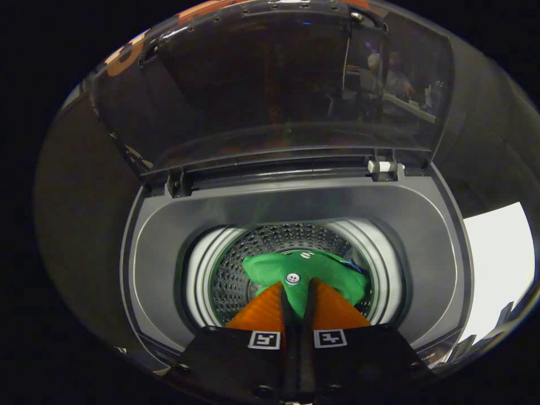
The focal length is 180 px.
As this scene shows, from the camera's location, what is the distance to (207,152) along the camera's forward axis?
199mm

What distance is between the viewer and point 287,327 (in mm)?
75

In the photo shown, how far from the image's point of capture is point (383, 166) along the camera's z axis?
0.552 feet

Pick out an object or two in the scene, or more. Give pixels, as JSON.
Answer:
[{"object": "washing machine", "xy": [293, 202]}, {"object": "perforated steel drum", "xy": [232, 281]}, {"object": "white collar", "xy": [204, 275]}, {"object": "grey top deck", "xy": [170, 248]}, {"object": "green garment", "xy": [321, 270]}]

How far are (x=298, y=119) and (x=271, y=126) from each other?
29 mm

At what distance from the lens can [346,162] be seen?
0.198 m

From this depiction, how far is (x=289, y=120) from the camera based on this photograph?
16.2cm

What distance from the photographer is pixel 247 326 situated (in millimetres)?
75

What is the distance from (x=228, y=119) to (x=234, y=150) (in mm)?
44

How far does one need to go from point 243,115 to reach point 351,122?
110 mm

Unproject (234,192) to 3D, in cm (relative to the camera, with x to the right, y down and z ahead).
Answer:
(-4.1, -1.3, 20.2)

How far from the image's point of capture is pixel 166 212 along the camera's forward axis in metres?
0.210

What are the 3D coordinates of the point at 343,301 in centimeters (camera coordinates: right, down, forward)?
(4.6, 7.6, 9.6)

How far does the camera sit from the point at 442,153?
552 millimetres

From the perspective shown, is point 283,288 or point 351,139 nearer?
point 283,288

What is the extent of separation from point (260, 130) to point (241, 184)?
0.241 ft

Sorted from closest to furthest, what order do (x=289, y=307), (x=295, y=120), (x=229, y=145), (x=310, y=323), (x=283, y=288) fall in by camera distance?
(x=310, y=323) < (x=289, y=307) < (x=283, y=288) < (x=295, y=120) < (x=229, y=145)

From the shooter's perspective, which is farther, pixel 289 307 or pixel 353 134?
pixel 353 134
